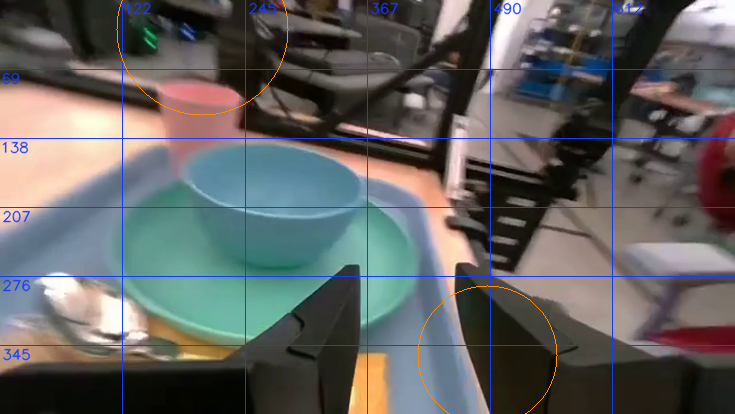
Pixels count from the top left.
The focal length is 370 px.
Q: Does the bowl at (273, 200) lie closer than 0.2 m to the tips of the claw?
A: no
